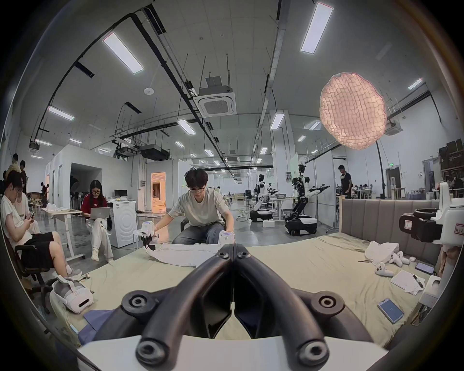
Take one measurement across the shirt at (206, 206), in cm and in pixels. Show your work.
Real span: about 62.7 cm
Opposite edges: (171, 209), (226, 205)
Span in the image = sqrt((226 - 171)^2 + (209 - 205)^2) = 55 px
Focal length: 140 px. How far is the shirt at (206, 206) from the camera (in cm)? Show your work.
Distance = focal length * real span / span in the image = 140 * 62.7 / 55 = 159.6 cm
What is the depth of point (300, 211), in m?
2.73
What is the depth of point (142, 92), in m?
3.98
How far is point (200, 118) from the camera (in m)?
4.79
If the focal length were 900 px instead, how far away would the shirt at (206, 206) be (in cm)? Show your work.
Distance = focal length * real span / span in the image = 900 * 62.7 / 55 = 1026.0 cm
